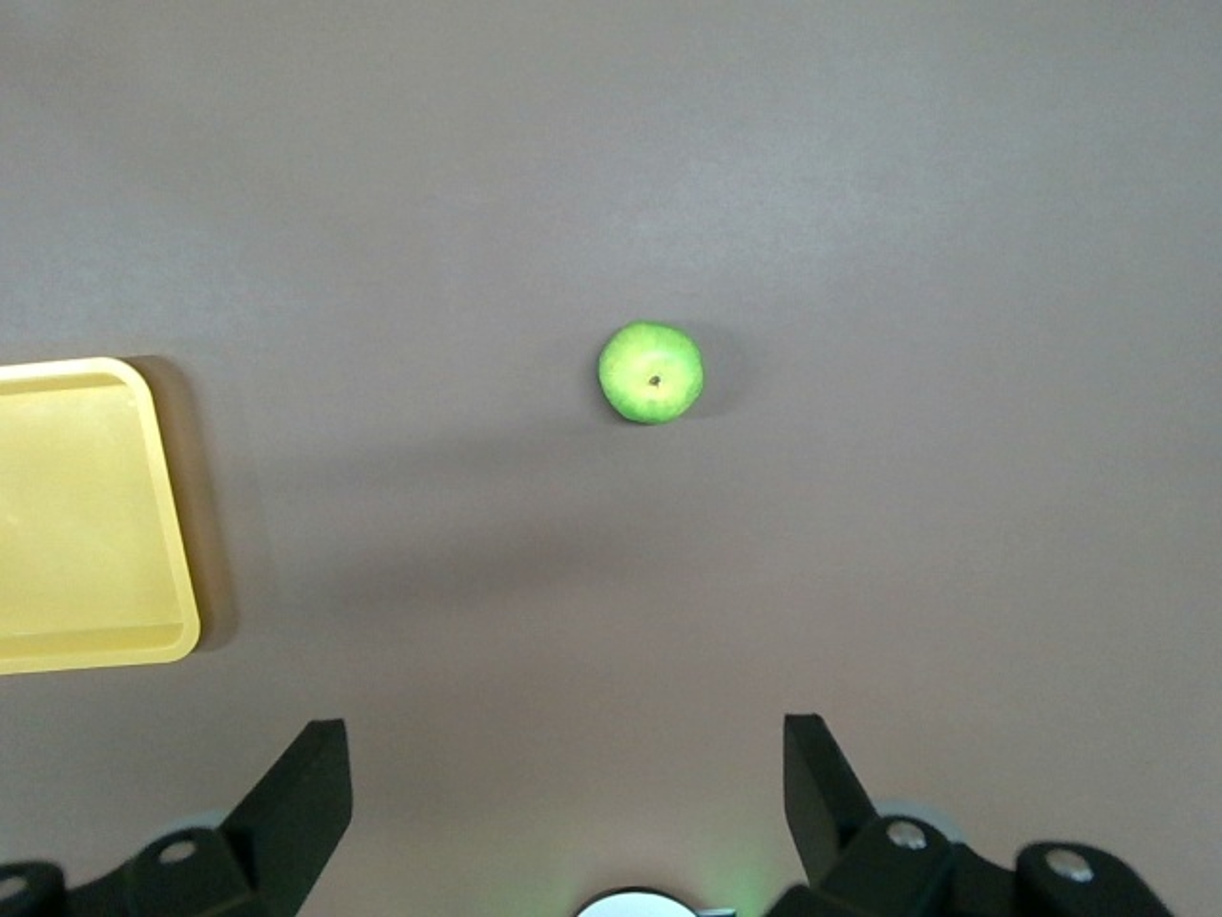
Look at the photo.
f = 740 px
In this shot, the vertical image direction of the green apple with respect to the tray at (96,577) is up.
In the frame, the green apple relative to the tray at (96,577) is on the right.
